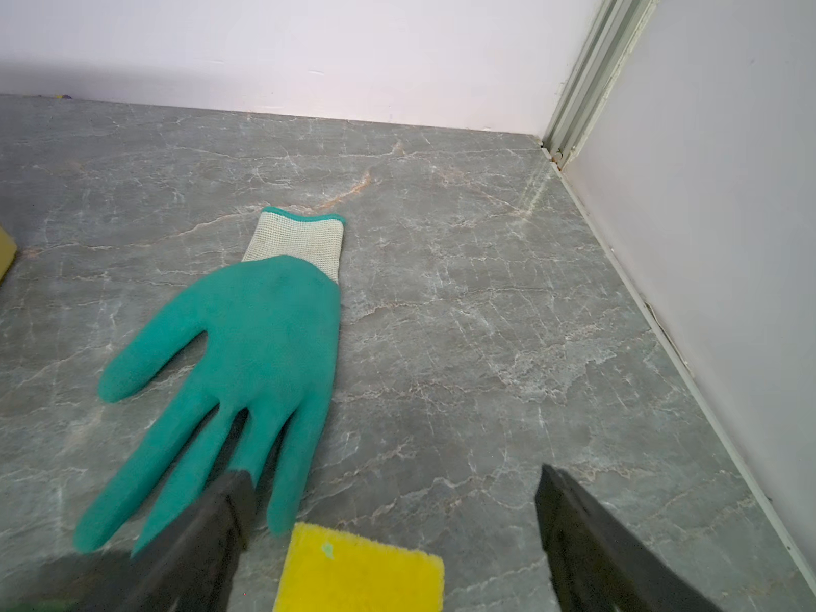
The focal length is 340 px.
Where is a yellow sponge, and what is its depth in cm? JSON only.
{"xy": [360, 569], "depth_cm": 14.6}
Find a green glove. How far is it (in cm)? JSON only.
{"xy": [259, 360], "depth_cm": 19.0}
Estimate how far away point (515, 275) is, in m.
0.282
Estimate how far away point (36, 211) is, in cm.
26.5
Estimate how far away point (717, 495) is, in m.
0.196
